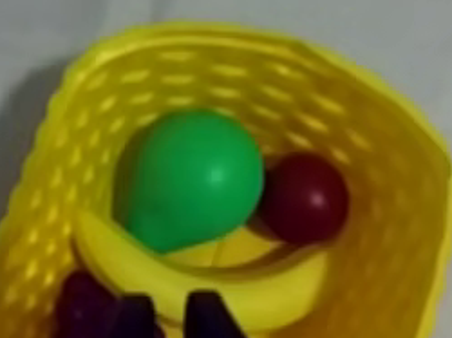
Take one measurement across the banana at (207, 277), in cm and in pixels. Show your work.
Actual span ≈ 12.7 cm
Edge pixels: (84, 260), (320, 294)
Span in pixels = √((320 - 84)² + (294 - 260)²) = 238 px
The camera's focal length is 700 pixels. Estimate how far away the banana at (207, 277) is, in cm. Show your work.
Depth = focal length × actual span / span in pixels = 700 × 12.7 / 238 = 37.4 cm
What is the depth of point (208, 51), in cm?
33.4
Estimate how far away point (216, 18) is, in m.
0.45
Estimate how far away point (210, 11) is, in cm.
44.8
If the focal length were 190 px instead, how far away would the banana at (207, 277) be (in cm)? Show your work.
Depth = focal length × actual span / span in pixels = 190 × 12.7 / 238 = 10.1 cm
